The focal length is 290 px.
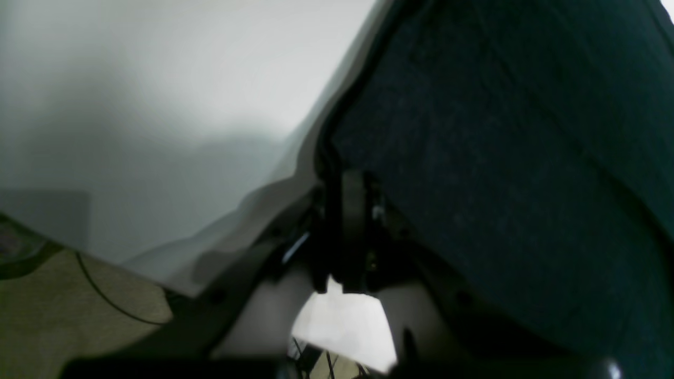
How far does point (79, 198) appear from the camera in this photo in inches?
3.70

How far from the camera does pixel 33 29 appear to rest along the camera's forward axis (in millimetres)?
90

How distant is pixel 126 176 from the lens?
3.86 inches

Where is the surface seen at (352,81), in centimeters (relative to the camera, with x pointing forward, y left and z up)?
(11.9, -0.4, 4.6)

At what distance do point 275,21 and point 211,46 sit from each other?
0.026 meters

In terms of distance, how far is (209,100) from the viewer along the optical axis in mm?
105

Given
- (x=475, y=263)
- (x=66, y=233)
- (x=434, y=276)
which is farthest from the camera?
(x=475, y=263)

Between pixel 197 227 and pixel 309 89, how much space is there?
6.8cm

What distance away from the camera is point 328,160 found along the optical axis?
114mm

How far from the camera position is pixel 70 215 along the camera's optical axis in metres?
0.093

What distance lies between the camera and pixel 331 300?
12.3cm

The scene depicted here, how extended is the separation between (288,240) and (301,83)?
6.7cm

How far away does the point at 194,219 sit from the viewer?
0.342 feet

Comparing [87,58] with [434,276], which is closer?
[434,276]

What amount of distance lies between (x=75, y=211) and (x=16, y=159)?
0.023 meters

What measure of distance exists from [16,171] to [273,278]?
0.306ft

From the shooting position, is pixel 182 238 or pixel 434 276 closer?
pixel 434 276

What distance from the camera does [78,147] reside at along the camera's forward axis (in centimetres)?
9.4

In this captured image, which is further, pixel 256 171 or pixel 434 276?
pixel 256 171

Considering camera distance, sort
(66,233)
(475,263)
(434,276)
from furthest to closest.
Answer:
(475,263) → (66,233) → (434,276)

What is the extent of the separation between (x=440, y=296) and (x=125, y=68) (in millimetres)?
122

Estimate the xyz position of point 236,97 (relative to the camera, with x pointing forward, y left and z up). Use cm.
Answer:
(10.8, 4.0, 3.6)

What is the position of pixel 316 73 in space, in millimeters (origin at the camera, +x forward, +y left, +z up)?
(117, 11, 48)
